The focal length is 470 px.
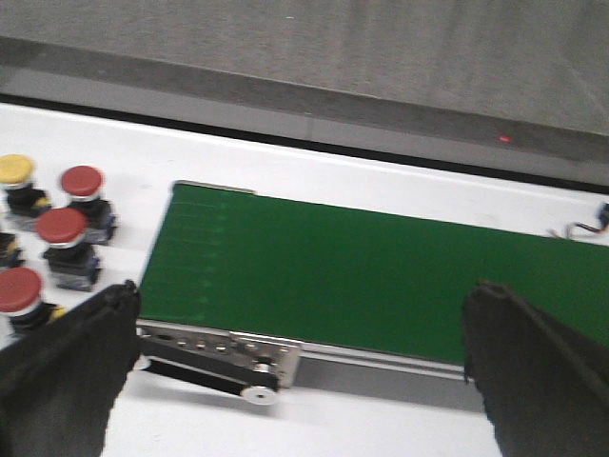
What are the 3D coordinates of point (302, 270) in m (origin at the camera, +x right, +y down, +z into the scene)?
(-0.003, 0.053, 0.392)

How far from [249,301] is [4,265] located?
0.736ft

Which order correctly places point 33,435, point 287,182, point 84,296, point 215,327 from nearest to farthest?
point 33,435
point 215,327
point 84,296
point 287,182

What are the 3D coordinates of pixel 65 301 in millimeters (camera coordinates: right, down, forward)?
(-215, 84, 421)

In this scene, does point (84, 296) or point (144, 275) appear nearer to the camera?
point (144, 275)

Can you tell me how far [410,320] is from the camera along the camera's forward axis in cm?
37.2

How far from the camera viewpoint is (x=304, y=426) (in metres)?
0.372

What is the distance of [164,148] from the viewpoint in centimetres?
58.4

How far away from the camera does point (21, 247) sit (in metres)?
0.455

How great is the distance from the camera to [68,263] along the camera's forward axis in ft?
1.325

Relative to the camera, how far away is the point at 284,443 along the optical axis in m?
0.361

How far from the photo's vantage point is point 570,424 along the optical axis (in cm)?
7.0

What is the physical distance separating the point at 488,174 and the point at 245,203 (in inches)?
14.56

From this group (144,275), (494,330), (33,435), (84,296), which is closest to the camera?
(33,435)

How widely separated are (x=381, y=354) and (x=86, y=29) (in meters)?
0.513

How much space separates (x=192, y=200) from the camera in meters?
0.432

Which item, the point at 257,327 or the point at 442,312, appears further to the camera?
the point at 442,312

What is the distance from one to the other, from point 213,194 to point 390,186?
24.9 cm

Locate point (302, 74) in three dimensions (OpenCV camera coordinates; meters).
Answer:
(-0.004, -0.162, 0.571)

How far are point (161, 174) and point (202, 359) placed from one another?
277 mm

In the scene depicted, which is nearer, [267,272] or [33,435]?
[33,435]

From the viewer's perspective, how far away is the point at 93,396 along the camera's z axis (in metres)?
0.083

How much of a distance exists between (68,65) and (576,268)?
0.595m
